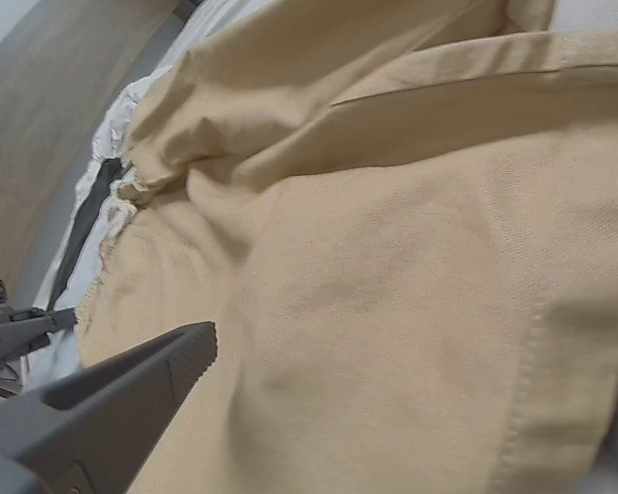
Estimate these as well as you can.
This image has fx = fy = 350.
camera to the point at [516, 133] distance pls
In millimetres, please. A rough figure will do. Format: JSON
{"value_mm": 84}
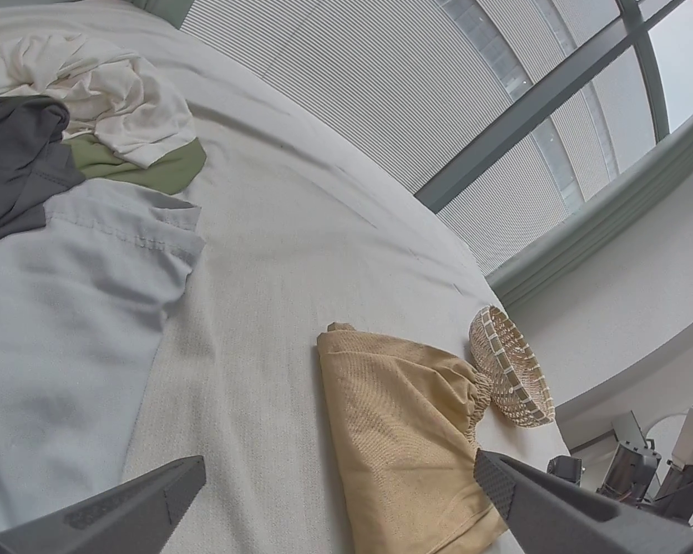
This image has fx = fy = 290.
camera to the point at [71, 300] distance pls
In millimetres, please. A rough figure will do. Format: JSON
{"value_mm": 125}
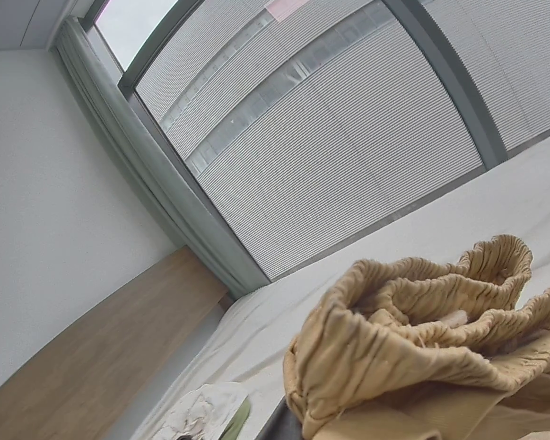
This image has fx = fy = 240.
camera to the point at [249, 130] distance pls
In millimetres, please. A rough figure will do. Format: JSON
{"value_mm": 1296}
